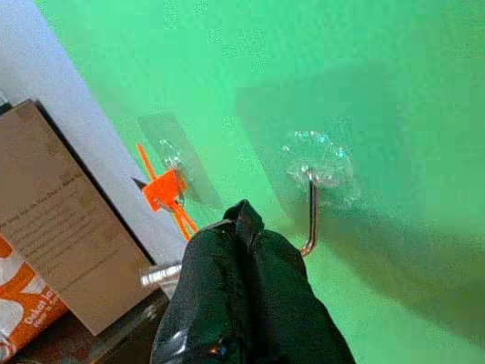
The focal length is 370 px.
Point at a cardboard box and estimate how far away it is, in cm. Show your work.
Location: (10, 164)
Edge pixels: (12, 244), (92, 184)
Size in pixels = sqrt((92 - 12)**2 + (244 - 184)**2) = 100 px
Real size ~ 15.5 cm
Distance from the camera = focal length * real size / size in pixels = 370 * 15.5 / 100 = 57.4 cm
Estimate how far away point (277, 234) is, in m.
0.095
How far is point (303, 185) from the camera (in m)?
0.110
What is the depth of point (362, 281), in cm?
11.5
